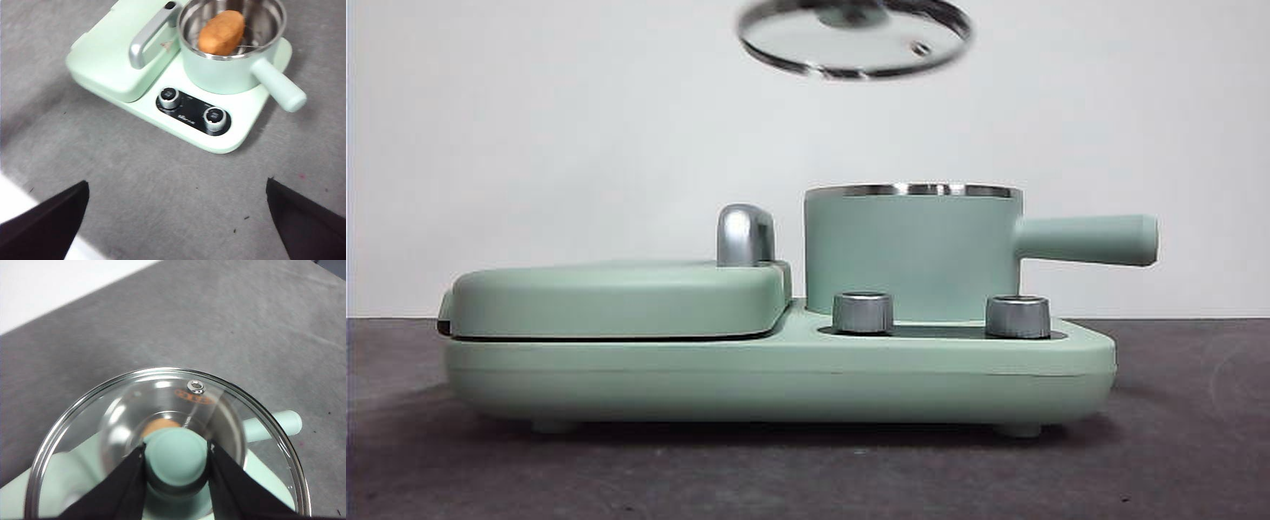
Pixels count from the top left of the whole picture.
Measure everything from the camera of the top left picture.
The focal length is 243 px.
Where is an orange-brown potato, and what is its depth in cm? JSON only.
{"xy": [221, 32], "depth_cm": 35.4}
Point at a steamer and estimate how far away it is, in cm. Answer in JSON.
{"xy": [230, 71], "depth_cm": 35.0}
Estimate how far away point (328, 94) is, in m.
0.441
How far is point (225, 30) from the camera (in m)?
0.355
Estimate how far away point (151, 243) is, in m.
0.358
